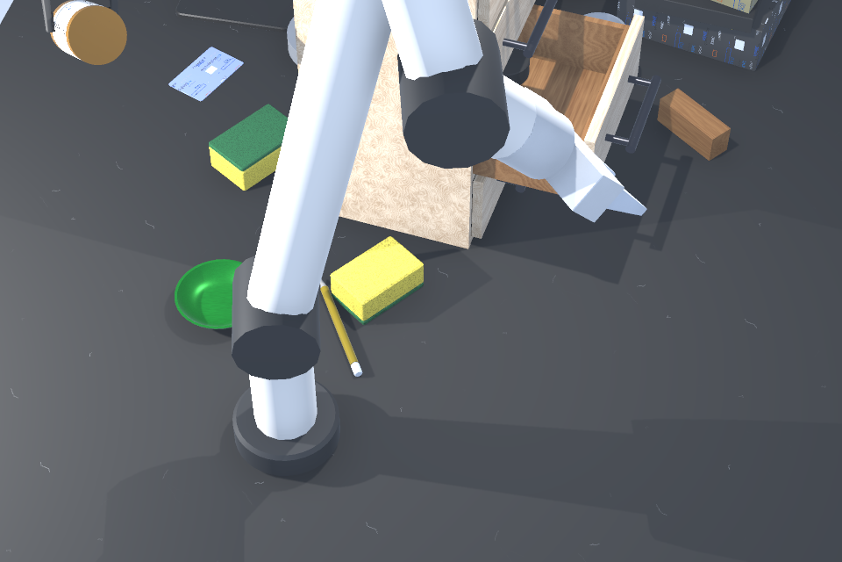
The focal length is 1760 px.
Let me know the depth of the card at (x=205, y=74). Use centimetres. A rough figure will do. Say it as you would aloud. Answer: Two hundred twenty-two centimetres
Find the distance between the block at (x=694, y=124) and the camera. Use centimetres. A rough figure will do. Say it as you would aloud. Answer: Two hundred eleven centimetres
How far off is the pen at (x=340, y=329) from whoever took this picture? Use centimetres. A rough figure will do. Say it as you would aloud. Answer: One hundred ninety-four centimetres
what is distance of the sponge at (x=377, y=280) to the camera
Use centimetres. A rough figure will do. Say it as you would aloud. Answer: One hundred ninety-five centimetres
I'm wondering how far the sponge at (x=377, y=280) is from the block at (x=694, y=124). Use centimetres. A rough figure will do. Say it as you would aloud. Answer: Forty-five centimetres
So how far away from us is the spot at pixel (x=68, y=209) in this picture? Use centimetres. A rough figure will do. Say it as you would aloud. Answer: Two hundred seven centimetres
Give me the range from the camera to the spot at pixel (x=791, y=471). Use centimetres. A rough figure will do. Say it as you would aloud. Answer: One hundred eighty-three centimetres
I'd like to know which is nearer the camera: the spot at pixel (x=469, y=169) or the spot at pixel (x=709, y=55). Answer: The spot at pixel (x=469, y=169)
